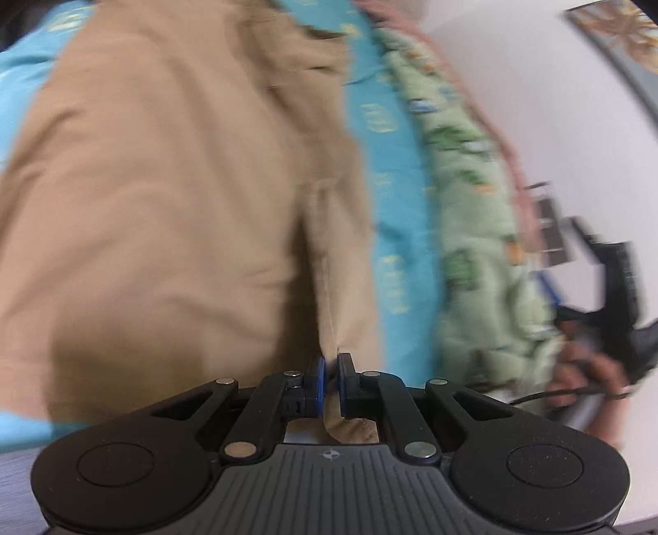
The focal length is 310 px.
In this picture, how far from the camera is the tan garment located at (x=156, y=198)? No need to be exact.
=> Looks like 18 centimetres.
Which one is deeper in the image, the blue patterned bed sheet located at (x=387, y=231) or the spot at (x=143, y=113)?
=> Probably the blue patterned bed sheet located at (x=387, y=231).
i need the depth for the spot at (x=85, y=194)
No need to be exact.
=> Depth: 14 centimetres.
What's the camera depth reading for the spot at (x=172, y=74)? No need to be exact.
=> 19 centimetres or so.
How far does the camera sit from the spot at (x=376, y=175)? No need to be exact.
=> It's roughly 47 centimetres from the lens.
